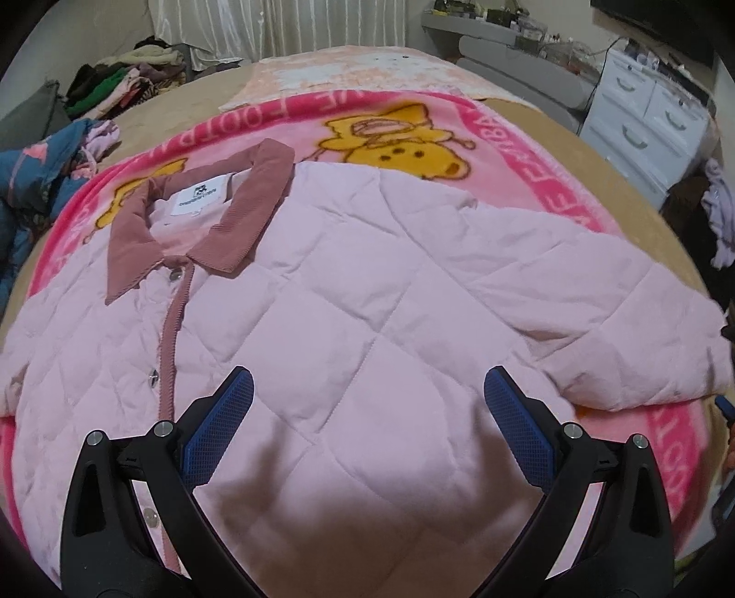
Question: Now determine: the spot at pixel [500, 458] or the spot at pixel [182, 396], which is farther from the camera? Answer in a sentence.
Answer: It's the spot at pixel [182, 396].

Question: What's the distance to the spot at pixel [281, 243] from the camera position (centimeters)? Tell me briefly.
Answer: 20.7cm from the camera.

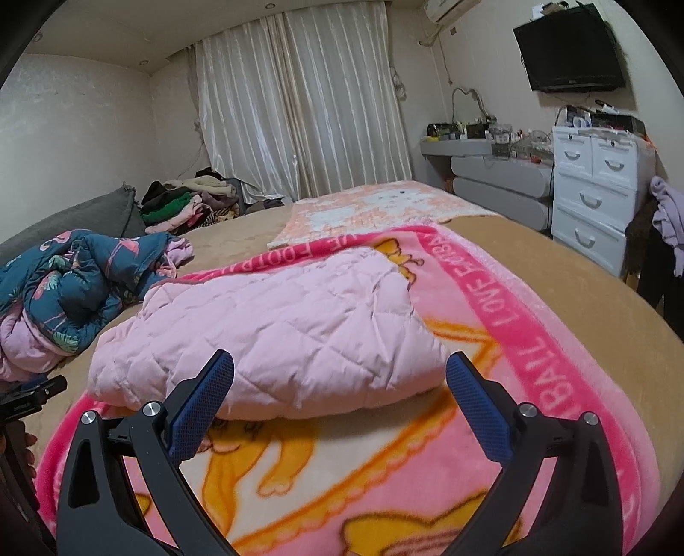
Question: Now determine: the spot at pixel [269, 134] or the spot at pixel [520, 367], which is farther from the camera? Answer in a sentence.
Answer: It's the spot at pixel [269, 134].

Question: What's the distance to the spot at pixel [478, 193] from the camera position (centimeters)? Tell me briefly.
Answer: 171.9cm from the camera.

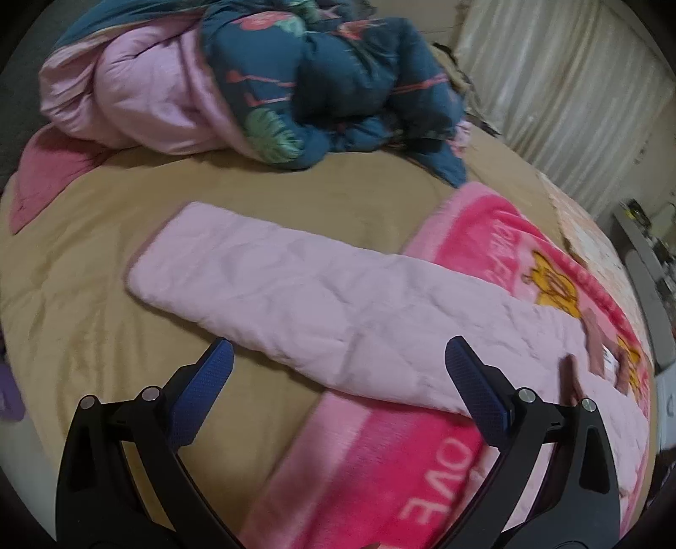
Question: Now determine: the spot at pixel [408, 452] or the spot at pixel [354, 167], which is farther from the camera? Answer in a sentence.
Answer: It's the spot at pixel [354, 167].

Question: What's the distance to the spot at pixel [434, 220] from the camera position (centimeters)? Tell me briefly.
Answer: 40.7cm from the camera.

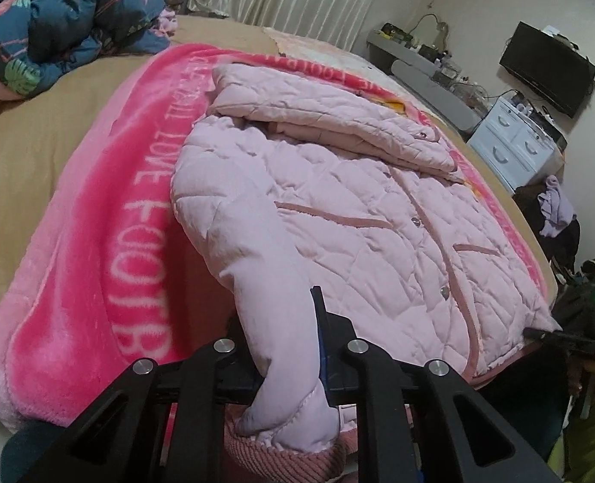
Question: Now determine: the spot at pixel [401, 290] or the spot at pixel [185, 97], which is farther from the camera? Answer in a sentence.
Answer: It's the spot at pixel [185, 97].

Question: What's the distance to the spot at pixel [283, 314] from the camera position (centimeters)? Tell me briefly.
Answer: 7.8cm from the camera.

